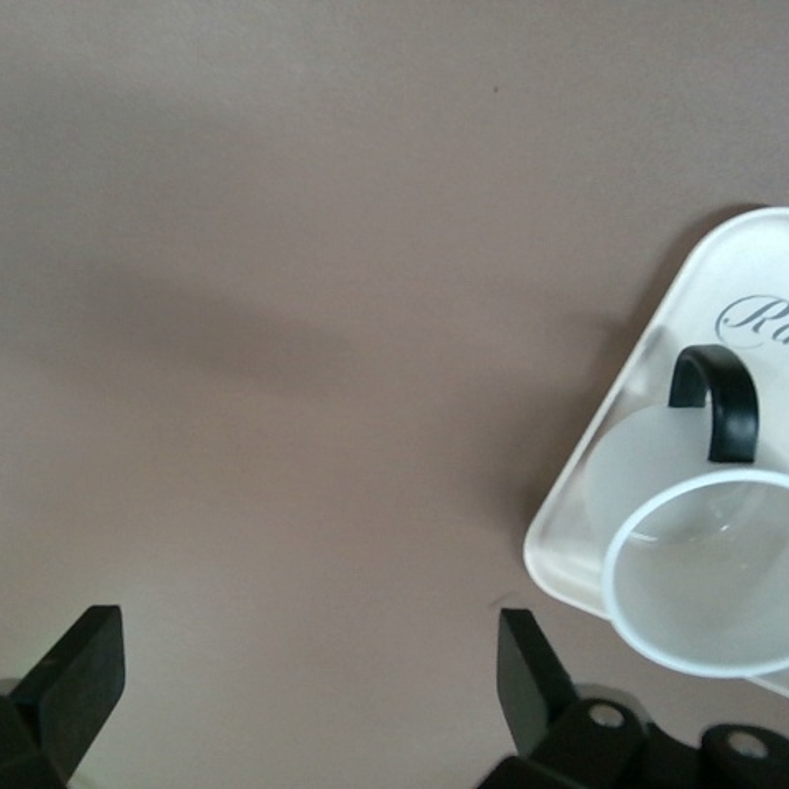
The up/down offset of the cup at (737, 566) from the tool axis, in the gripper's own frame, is 0.03 metres down.
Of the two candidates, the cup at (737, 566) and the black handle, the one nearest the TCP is the black handle.
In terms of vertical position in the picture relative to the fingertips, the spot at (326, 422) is further up.
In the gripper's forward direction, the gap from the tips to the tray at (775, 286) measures 0.13 metres.
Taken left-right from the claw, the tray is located 0.20 metres to the right.
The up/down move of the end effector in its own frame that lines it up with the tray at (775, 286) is 0.10 metres up.
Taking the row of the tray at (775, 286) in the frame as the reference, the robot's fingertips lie below it.
